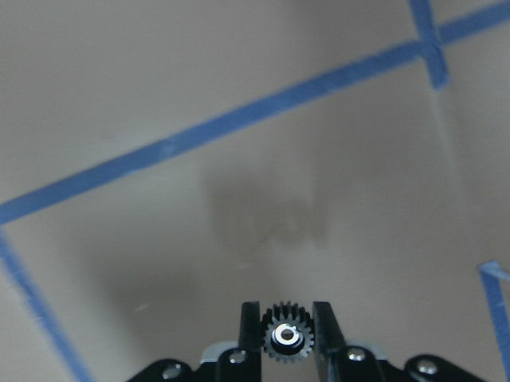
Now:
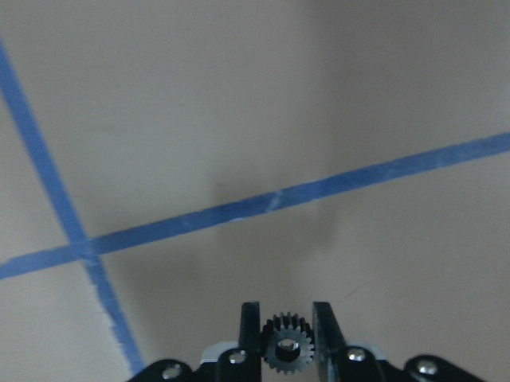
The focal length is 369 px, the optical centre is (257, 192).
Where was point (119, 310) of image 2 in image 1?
[30, 283]
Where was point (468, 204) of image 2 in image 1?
[372, 127]
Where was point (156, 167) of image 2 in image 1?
[38, 126]
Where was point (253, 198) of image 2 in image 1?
[144, 148]
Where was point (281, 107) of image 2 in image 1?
[156, 47]
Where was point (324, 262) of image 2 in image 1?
[232, 207]
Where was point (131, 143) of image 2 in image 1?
[8, 104]
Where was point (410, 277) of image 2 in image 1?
[326, 213]
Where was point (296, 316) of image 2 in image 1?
on the gripper
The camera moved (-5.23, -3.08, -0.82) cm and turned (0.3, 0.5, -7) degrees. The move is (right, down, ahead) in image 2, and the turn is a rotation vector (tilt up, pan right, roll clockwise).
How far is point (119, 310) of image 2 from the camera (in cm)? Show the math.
In image 1: (30, 283)
Lens distortion: small
Corrected for the turn = (30, 283) rotated by (-0.3, -0.5, 7) degrees = (16, 257)
Parallax in x = 16 − 119 = -103 px
Pixels from centre = 16 − 257 = -241 px
Depth = (focal length × move right − pixels from centre × move ahead) ÷ parallax = (369 × (-5.23) − (-241) × (-0.82)) ÷ (-103) = (-1929.87 − 197.62) ÷ (-103) = -2127.49 ÷ (-103) = 20.7 cm
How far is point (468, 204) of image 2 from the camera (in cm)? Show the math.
In image 1: (372, 127)
Lens distortion: small
Corrected for the turn = (372, 127) rotated by (-0.3, -0.5, 7) degrees = (375, 143)
Parallax in x = 375 − 468 = -93 px
Pixels from centre = 375 − 257 = 118 px
Depth = (focal length × move right − pixels from centre × move ahead) ÷ parallax = (369 × (-5.23) − 118 × (-0.82)) ÷ (-93) = (-1929.87 − (-96.76)) ÷ (-93) = -1833.11 ÷ (-93) = 19.7 cm
